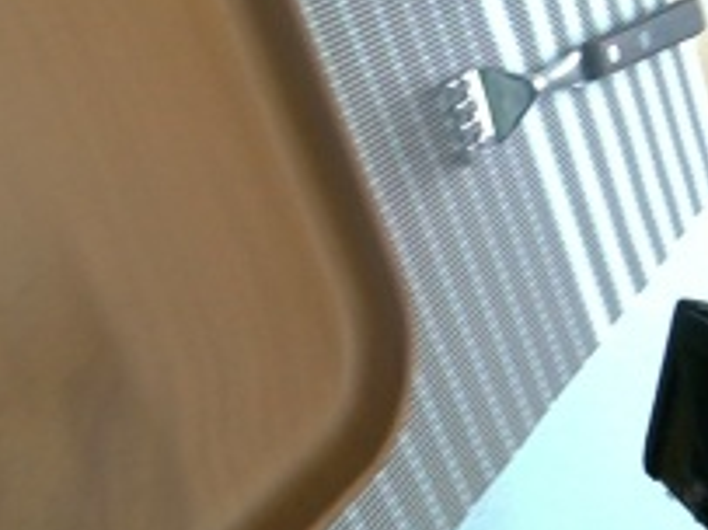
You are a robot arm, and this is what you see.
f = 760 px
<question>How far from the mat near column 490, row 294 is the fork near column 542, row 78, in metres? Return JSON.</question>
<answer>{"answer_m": 0.077}</answer>
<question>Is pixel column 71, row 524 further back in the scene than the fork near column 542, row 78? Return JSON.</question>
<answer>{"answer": false}</answer>
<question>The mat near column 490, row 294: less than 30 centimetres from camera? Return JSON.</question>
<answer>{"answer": true}</answer>
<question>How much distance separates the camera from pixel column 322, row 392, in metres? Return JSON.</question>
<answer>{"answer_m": 0.169}</answer>
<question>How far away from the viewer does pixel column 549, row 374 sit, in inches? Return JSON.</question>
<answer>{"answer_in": 9.9}</answer>
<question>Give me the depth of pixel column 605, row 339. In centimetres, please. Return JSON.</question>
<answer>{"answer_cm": 28.0}</answer>
